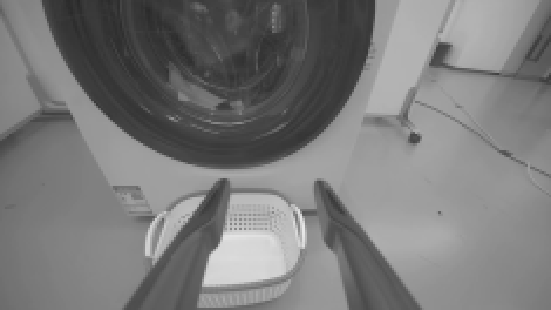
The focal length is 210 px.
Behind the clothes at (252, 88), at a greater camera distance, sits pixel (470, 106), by 105 cm.
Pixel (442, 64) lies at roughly 241 cm from the camera.
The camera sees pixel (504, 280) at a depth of 48 cm.
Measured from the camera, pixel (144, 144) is 38 cm away.
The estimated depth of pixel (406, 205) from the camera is 66 cm.
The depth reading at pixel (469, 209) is 67 cm.
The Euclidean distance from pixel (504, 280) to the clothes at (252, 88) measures 76 cm.
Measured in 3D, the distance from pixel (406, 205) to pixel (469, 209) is 23 cm.
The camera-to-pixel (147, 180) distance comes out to 47 cm.
